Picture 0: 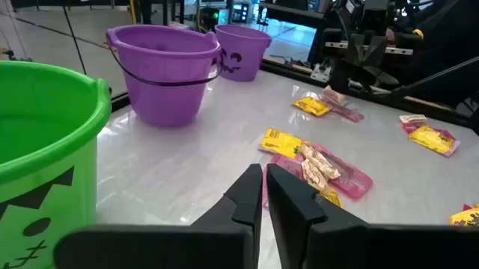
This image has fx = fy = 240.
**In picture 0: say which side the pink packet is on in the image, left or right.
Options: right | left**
right

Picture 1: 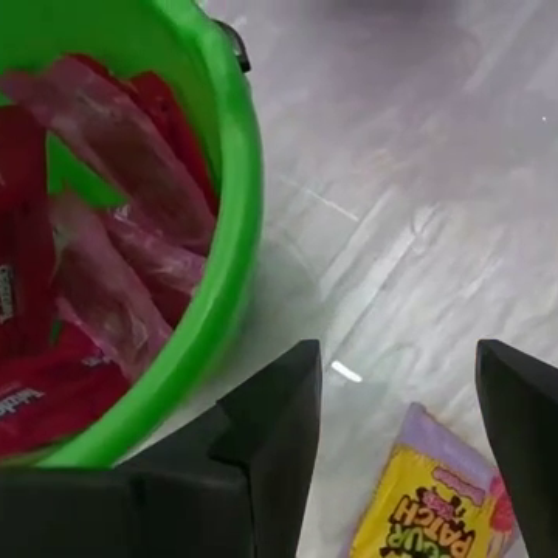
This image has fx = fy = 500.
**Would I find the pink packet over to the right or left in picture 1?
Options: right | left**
left

